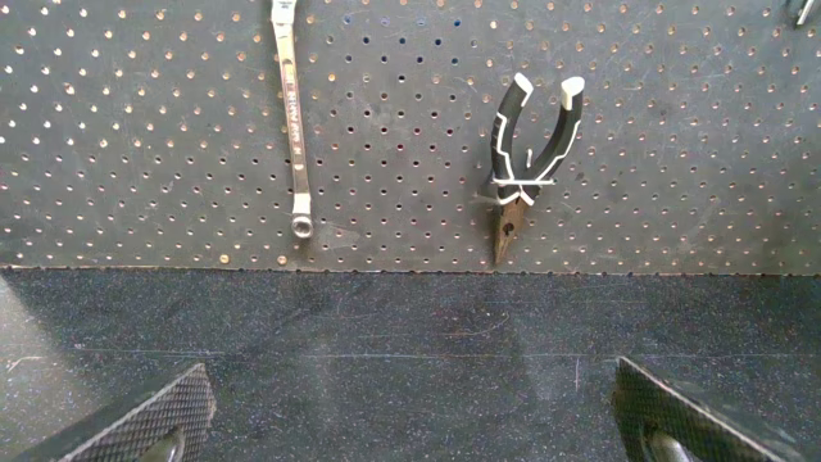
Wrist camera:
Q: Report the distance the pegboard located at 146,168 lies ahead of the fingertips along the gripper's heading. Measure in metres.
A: Around 0.238 m
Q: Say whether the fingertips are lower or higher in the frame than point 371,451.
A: Higher
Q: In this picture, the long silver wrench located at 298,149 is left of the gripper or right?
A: Left
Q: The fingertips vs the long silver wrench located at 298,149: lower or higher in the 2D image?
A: Lower
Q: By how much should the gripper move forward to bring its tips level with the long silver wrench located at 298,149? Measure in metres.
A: Around 0.242 m
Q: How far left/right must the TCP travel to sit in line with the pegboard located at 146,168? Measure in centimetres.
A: 22.2 cm left
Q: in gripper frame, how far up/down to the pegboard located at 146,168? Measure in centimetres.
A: 2.9 cm down
